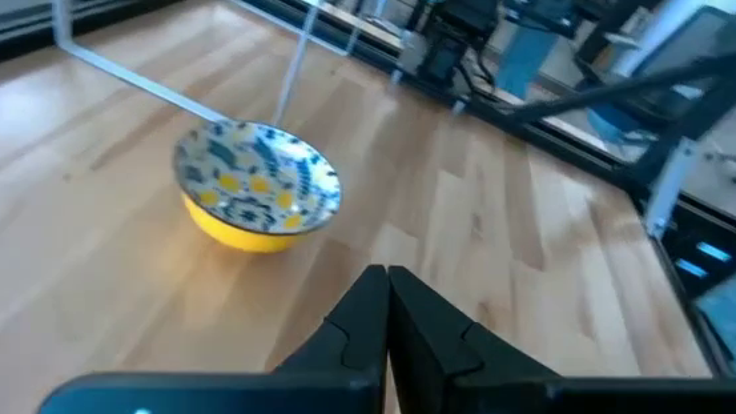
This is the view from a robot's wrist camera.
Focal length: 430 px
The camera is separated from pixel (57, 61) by 39.2 centimeters.
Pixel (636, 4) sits 335.7 centimeters from the camera.
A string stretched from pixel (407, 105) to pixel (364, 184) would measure 23.1 centimeters.
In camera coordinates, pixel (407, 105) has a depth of 62.7 centimeters.
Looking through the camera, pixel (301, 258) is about 33.5 centimeters away.
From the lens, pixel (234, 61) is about 52.2 centimeters away.
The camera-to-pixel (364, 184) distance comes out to 44.2 centimeters.
